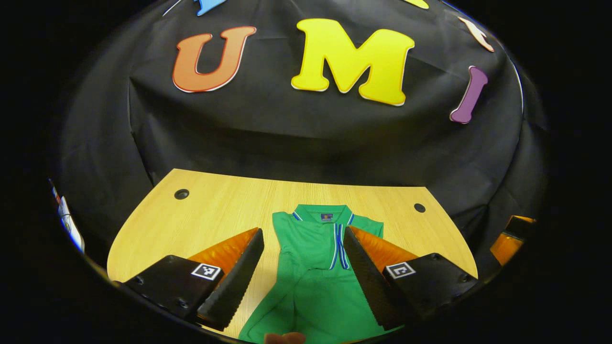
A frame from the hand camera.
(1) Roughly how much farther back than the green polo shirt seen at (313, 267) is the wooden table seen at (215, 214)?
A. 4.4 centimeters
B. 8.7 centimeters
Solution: B.
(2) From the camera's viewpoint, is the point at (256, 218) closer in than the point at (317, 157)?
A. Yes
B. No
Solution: A.
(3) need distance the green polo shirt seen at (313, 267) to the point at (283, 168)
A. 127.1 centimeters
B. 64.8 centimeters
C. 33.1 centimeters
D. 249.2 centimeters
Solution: C.
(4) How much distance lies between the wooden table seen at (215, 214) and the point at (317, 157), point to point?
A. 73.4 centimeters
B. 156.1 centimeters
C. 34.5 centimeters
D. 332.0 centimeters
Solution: C.
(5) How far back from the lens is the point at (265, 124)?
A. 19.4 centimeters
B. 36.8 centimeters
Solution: B.
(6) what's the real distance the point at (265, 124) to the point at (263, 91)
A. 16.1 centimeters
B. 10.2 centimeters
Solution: B.
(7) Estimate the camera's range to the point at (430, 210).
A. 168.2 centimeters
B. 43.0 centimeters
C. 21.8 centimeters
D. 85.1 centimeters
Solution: B.
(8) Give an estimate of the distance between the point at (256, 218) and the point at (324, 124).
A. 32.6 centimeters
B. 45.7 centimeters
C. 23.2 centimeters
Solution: A.
